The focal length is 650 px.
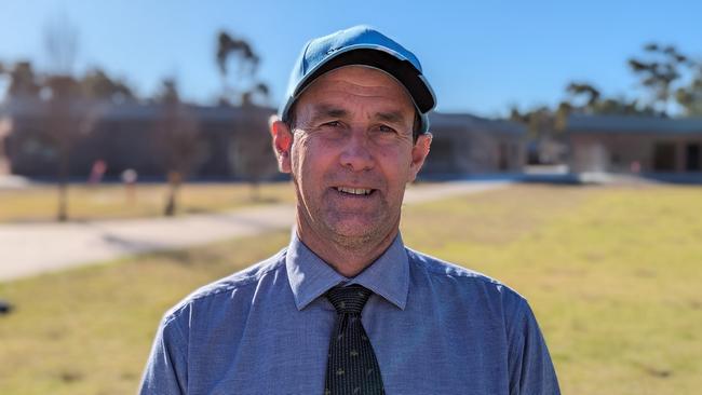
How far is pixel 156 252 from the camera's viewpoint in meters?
11.5

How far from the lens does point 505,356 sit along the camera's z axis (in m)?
1.61

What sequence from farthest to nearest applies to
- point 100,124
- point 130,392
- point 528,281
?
1. point 100,124
2. point 528,281
3. point 130,392

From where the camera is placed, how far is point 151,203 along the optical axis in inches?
875

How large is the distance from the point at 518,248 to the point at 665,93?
6665cm

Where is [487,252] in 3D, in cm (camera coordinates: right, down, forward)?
(246, 98, 1177)

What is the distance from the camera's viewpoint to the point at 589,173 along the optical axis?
41.1m

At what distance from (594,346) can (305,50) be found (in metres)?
5.40

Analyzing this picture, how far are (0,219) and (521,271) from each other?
1392cm

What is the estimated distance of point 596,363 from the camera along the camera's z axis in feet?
18.7

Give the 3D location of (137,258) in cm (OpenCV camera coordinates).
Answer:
(-354, 101, 1084)

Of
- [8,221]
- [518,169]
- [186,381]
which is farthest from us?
[518,169]

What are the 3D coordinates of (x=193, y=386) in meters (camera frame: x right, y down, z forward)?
(-0.37, 0.45, 1.54)

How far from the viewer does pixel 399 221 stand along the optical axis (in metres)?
1.77

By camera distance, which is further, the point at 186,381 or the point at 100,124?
the point at 100,124

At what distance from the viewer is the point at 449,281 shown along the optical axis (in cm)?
171

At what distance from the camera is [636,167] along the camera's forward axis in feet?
131

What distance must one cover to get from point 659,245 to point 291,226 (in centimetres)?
810

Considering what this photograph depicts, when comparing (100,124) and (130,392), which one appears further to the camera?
(100,124)

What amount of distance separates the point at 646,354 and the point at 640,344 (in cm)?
29

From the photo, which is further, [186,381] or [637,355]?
[637,355]

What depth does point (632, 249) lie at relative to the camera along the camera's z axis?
12031 mm

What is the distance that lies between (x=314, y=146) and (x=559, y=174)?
43656 mm
